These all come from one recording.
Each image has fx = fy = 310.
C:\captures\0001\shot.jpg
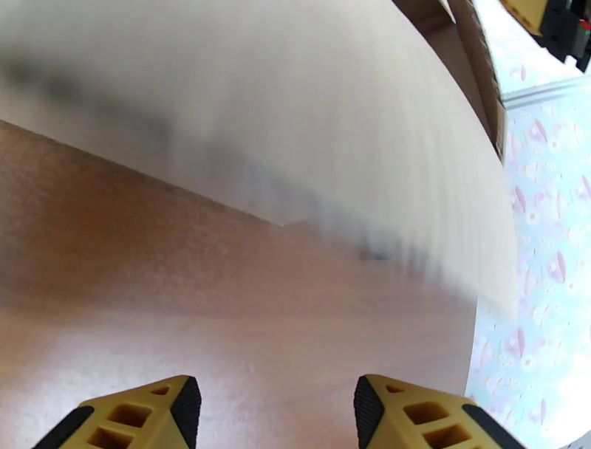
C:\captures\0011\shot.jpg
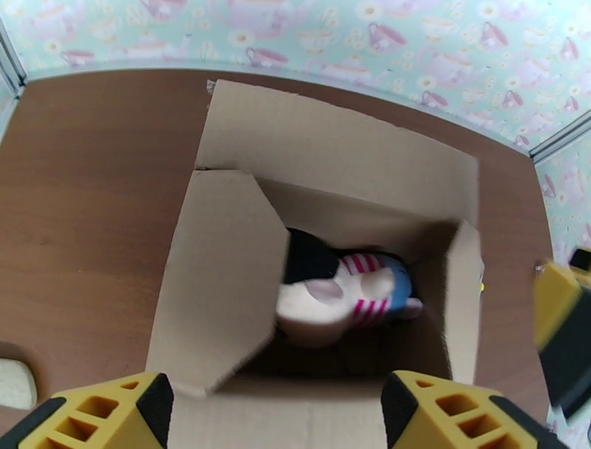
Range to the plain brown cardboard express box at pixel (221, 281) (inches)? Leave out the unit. 6.1
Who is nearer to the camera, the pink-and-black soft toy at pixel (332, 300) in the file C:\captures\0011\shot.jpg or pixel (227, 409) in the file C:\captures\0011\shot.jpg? pixel (227, 409) in the file C:\captures\0011\shot.jpg
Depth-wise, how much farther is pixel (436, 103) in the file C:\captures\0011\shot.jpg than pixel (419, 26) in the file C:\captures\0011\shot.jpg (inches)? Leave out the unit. 6.5
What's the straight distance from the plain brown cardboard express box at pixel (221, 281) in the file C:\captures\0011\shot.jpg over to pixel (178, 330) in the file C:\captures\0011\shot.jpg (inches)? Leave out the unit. 1.4
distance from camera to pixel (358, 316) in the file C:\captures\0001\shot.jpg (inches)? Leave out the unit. 11.4
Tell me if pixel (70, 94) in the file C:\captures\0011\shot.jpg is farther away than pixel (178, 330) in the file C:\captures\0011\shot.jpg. Yes
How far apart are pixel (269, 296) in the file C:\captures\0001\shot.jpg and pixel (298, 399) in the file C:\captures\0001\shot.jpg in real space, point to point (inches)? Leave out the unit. 3.8
